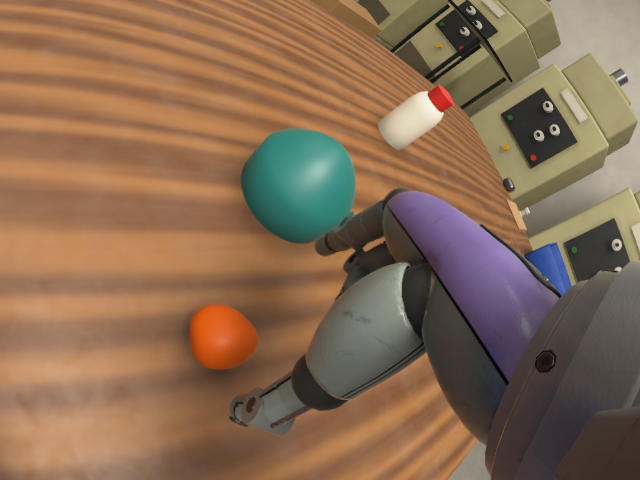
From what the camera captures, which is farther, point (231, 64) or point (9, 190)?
point (231, 64)

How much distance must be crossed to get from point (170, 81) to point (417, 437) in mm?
525

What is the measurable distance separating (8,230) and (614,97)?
143.90 inches

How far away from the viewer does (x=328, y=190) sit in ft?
0.97

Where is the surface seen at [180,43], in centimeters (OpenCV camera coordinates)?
(-18.8, -26.4, 34.1)

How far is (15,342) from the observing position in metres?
0.13

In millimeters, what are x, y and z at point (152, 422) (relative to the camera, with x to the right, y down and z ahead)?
(-118, 129, 176)

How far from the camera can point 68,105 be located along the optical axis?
0.702 ft

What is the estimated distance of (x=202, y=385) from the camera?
214mm

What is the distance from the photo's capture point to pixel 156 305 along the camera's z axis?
0.22m

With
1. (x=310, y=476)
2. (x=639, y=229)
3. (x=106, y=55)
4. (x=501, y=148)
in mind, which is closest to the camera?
(x=310, y=476)

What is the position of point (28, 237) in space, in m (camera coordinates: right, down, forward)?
(-0.214, -0.002, 0.163)

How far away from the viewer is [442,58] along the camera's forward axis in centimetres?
309.6

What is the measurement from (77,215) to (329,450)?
301 mm

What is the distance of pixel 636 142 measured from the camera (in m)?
2.44

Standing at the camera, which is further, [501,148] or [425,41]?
[425,41]

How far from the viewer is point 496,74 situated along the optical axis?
302.8cm

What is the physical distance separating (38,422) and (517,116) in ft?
11.39

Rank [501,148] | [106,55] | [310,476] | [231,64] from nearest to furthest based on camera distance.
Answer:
[310,476]
[106,55]
[231,64]
[501,148]

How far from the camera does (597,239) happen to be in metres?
2.02

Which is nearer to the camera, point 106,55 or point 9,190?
point 9,190

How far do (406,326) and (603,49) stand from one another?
5.31 meters

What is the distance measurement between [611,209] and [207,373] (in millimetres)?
3160
